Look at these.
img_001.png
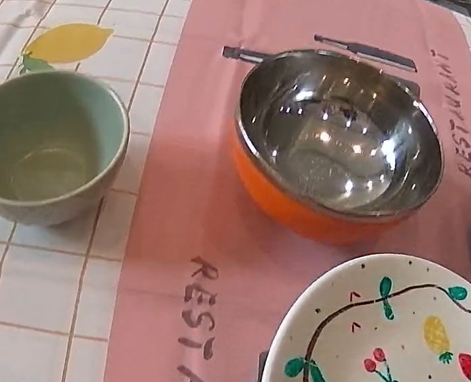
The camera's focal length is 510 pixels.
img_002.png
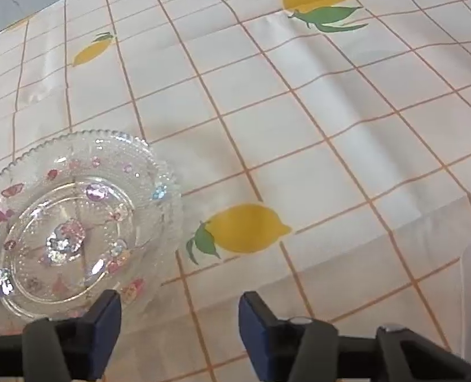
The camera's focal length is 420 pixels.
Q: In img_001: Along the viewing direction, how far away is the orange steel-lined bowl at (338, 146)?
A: 318 mm
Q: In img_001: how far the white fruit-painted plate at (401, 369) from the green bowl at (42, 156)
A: 244 mm
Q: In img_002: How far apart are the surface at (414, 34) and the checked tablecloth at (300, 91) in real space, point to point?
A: 111 mm
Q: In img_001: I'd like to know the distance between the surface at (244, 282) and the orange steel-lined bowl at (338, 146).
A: 105 mm
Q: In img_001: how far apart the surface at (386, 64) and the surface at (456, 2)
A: 1255 mm
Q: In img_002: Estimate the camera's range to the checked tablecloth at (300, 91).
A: 264 mm
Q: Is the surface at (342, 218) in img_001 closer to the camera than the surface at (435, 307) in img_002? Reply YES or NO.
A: NO
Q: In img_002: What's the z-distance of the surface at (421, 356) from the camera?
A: 78 mm
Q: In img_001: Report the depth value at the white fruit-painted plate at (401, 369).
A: 176 mm
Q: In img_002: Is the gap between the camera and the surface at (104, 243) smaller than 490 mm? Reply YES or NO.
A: YES
